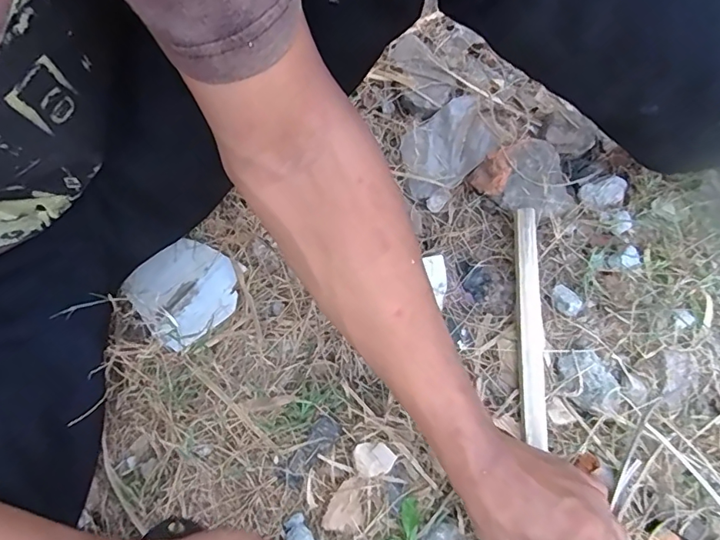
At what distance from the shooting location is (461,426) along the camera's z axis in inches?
11.54

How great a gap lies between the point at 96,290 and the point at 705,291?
493 millimetres

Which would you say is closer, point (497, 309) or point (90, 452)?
point (90, 452)

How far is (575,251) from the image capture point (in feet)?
1.414

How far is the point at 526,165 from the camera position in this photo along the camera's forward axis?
1.483 ft

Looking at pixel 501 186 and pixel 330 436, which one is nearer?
pixel 330 436

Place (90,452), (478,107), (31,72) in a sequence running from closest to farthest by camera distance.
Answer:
1. (31,72)
2. (90,452)
3. (478,107)

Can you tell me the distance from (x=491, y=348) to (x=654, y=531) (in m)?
0.173

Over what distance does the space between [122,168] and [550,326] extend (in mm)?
360

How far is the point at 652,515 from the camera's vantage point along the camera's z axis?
14.17 inches

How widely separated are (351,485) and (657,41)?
1.174 feet

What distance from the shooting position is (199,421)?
385mm

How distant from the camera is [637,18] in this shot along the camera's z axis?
267 mm

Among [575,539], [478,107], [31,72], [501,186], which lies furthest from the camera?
[478,107]

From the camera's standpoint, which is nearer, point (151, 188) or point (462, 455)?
point (462, 455)

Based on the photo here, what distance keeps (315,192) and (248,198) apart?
1.54 inches

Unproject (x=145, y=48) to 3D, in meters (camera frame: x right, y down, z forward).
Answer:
(-0.117, -0.121, 0.263)

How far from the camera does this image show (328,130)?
0.234m

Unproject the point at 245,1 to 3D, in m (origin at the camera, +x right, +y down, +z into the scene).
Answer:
(-0.045, -0.105, 0.189)

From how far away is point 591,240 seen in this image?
0.432m

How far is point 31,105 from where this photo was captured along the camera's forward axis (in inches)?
8.25

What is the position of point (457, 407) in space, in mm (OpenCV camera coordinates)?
(59, 83, 290)
